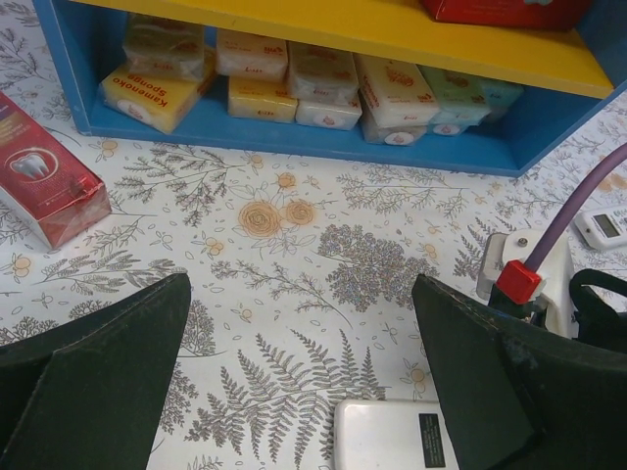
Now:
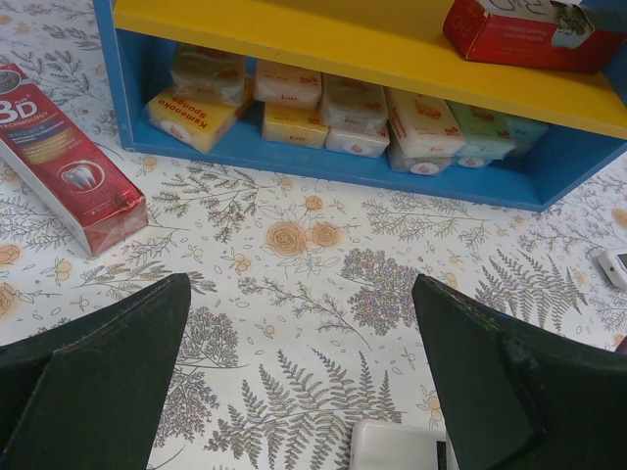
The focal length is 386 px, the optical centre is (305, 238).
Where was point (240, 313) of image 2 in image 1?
[215, 299]
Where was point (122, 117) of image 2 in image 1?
[73, 98]
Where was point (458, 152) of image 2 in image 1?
[433, 119]
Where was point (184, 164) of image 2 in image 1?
[147, 146]
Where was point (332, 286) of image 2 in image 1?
[309, 265]
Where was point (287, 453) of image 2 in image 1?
[271, 437]
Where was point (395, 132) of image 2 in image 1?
[367, 102]
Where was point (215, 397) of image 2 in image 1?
[193, 386]
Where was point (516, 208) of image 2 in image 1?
[493, 174]
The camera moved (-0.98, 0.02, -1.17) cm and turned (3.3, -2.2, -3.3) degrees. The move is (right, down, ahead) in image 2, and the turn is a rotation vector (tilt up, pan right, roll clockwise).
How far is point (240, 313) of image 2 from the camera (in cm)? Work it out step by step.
Same point in image 1: (215, 299)
Lens distortion: small
Corrected for the turn = (215, 299) rotated by (-3.3, 2.2, 3.3) degrees = (226, 317)
Shift in x = 226 - 240 = -14 px
Pixels from centre = 226 - 305 = -79 px
Depth = (focal length · move right - pixels from centre · move ahead) / shift = (386 · (-0.98) - (-79) · (-1.17)) / (-14) = (-378.28 - 92.43) / (-14) = -470.71 / (-14) = 33.6 cm
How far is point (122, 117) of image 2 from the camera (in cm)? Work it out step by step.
Same point in image 1: (73, 98)
Lens distortion: small
Corrected for the turn = (73, 98) rotated by (-3.3, 2.2, 3.3) degrees = (104, 113)
Shift in x = 104 - 122 = -18 px
Pixels from centre = 104 - 305 = -201 px
Depth = (focal length · move right - pixels from centre · move ahead) / shift = (386 · (-0.98) - (-201) · (-1.17)) / (-18) = (-378.28 - 235.17) / (-18) = -613.45 / (-18) = 34.1 cm
